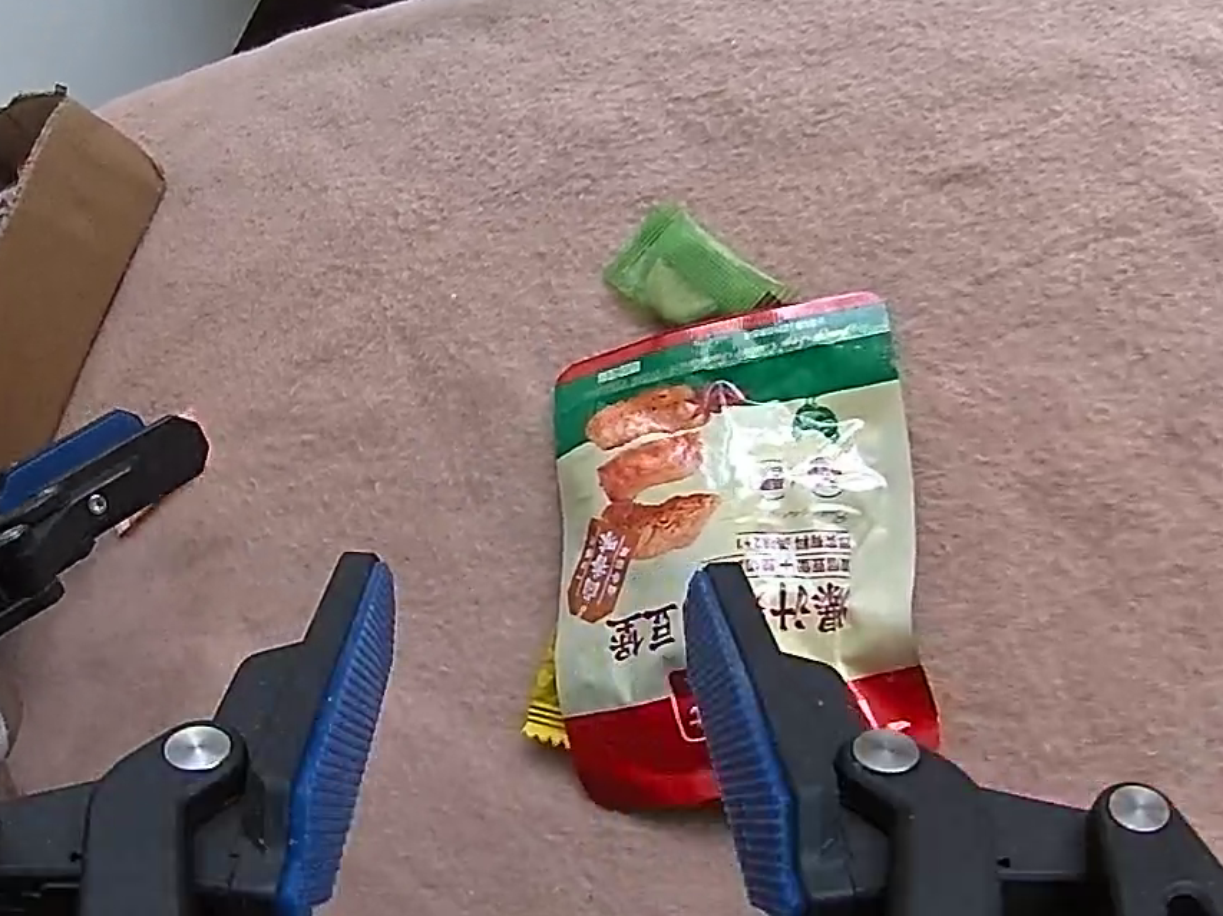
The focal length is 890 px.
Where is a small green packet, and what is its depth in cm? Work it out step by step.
Pixel: (673, 270)
Endpoints: (666, 323), (726, 247)
Size in pixels = √((726 - 666)² + (323 - 247)²) = 97 px
Real size ≈ 2.2 cm
Distance from the camera = focal length · real size / size in pixels = 890 · 2.2 / 97 = 20.2 cm
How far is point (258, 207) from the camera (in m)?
0.307
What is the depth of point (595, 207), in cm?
22.6
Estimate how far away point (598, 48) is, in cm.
25.0
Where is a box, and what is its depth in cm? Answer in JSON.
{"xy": [92, 185], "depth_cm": 32.3}
